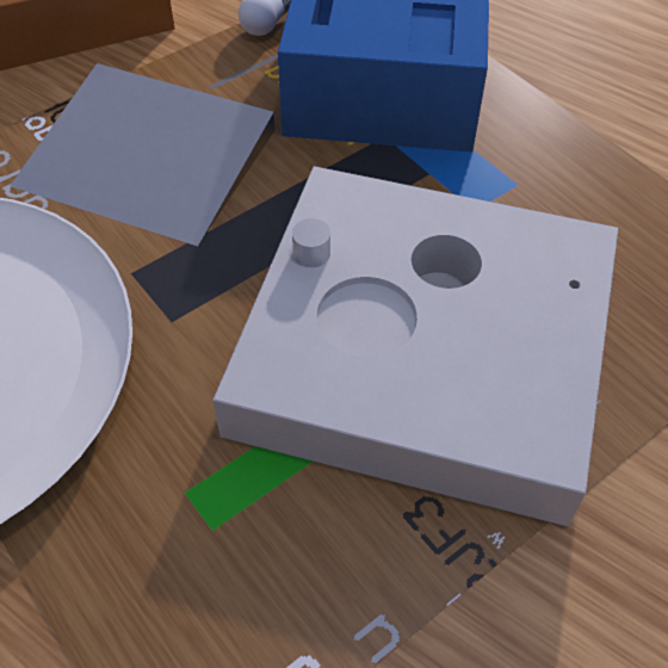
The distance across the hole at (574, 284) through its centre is 0.4 centimetres.
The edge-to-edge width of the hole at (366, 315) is 3.7 centimetres.
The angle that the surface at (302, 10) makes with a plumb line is 90°.
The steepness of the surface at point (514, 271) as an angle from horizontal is 0°.
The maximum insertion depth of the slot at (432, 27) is 0.3 centimetres.
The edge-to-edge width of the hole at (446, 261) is 2.8 centimetres.
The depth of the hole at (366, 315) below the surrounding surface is 0.4 centimetres.
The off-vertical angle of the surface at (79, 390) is 76°.
